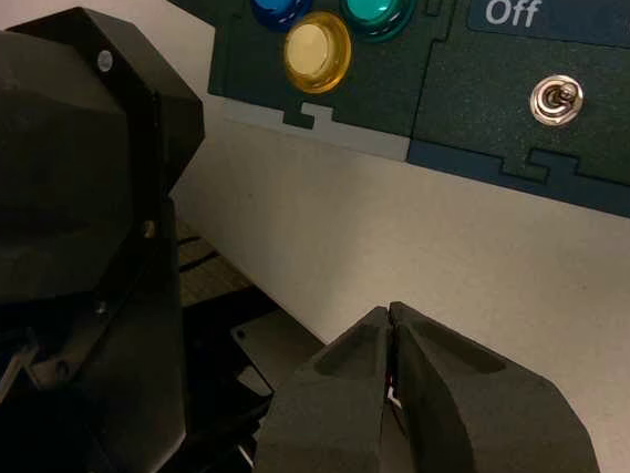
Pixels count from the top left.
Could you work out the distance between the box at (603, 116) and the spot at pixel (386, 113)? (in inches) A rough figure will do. 3 inches.
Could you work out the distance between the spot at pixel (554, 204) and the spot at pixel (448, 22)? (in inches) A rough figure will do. 5 inches.
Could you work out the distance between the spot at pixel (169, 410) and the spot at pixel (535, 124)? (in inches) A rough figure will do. 9 inches.
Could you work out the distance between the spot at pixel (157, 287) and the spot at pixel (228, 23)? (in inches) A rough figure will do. 5 inches.
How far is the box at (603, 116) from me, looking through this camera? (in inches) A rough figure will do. 6 inches.
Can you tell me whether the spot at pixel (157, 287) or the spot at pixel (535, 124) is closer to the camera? The spot at pixel (535, 124).
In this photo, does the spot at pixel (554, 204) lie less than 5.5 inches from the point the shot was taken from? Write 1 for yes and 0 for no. 0
